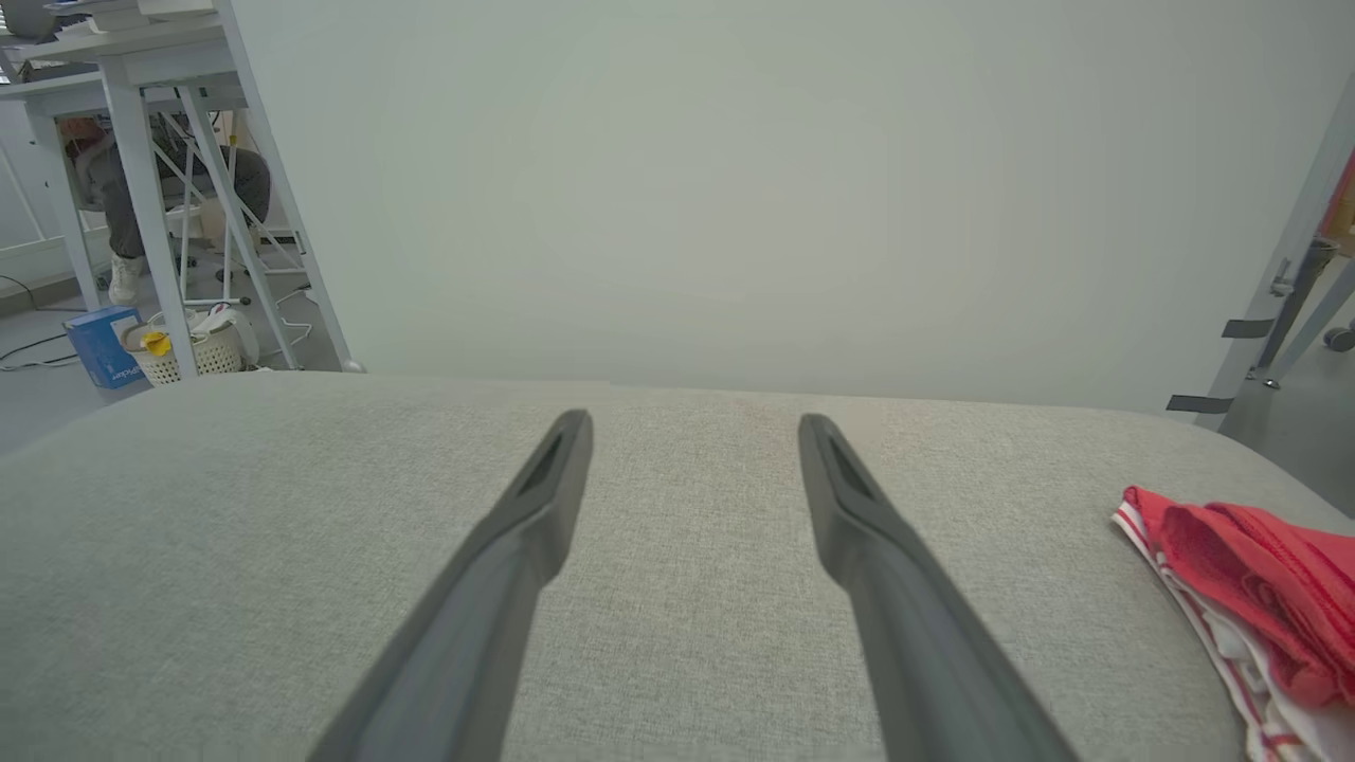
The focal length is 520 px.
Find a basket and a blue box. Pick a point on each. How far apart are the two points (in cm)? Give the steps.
Basket: pixel (218, 358), depth ~ 121.6 cm
Blue box: pixel (91, 329), depth ~ 119.6 cm
Offset in the image plane ~ 32.9 cm
Depth offset = 121.6 - 119.6 = 2.0 cm
Total distance = sqrt(offset in the image plane**2 + depth offset**2) = sqrt(32.9**2 + 2.0**2) = 33.0 cm
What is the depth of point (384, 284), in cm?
61.7
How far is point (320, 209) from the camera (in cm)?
59.2
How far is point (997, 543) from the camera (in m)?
0.28
